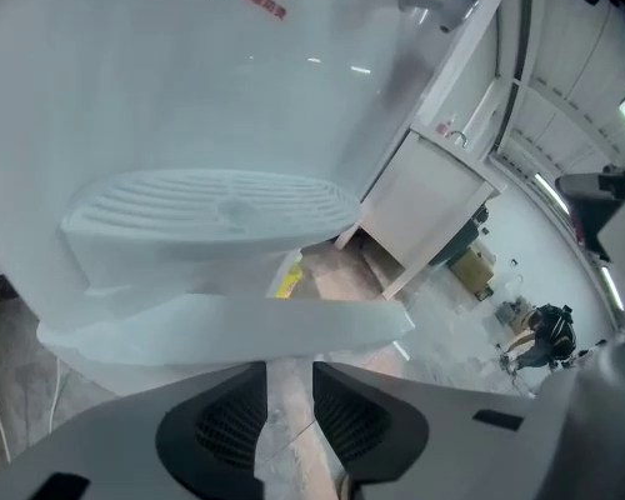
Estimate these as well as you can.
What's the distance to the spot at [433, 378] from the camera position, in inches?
The camera is 27 inches from the spot at [433, 378].
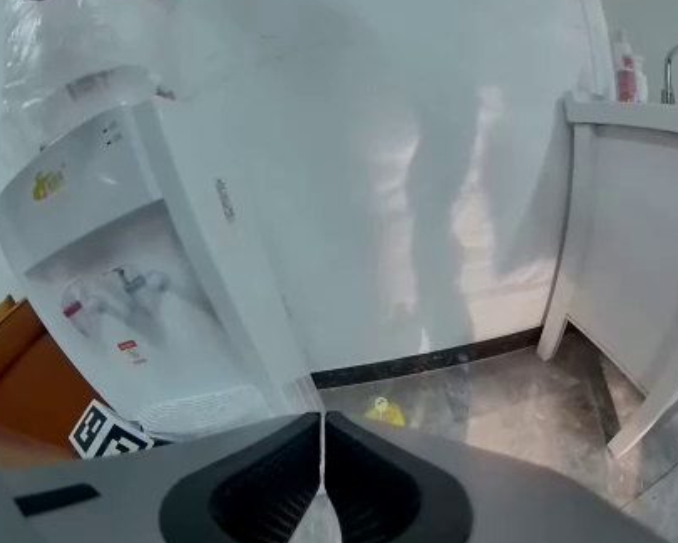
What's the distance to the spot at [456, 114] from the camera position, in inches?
The camera is 18 inches from the spot at [456, 114].
